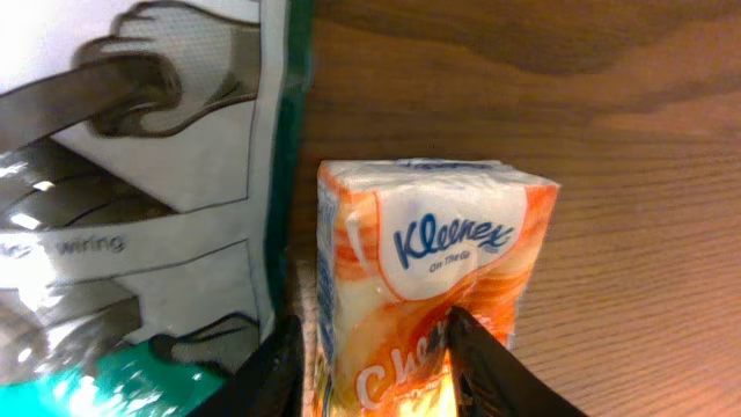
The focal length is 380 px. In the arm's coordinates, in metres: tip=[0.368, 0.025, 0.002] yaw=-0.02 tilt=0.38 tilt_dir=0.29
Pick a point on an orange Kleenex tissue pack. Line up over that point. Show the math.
Orange Kleenex tissue pack: at (428, 266)
Where the gripper would land: (366, 344)
Offset right in the image ≈ 0.007 m
Offset up in the image ≈ 0.028 m
Image right, in the arm's axes = (cos(yaw), sin(yaw)) = (cos(-0.02), sin(-0.02)) = (1.000, -0.020)
Image up, in the arm's axes = (-sin(yaw), cos(yaw)) = (0.020, 1.000)
Move = offset right · image right + offset up · image up = 0.007 · (1.000, -0.020) + 0.028 · (0.020, 1.000) = (0.008, 0.028) m
Target = tip + move = (0.368, 0.025) + (0.008, 0.028) = (0.376, 0.053) m
Length of the move = √(0.008² + 0.028²) = 0.029 m
Lined up before the move (within 0.02 m)? 0.029 ≥ 0.02, so no
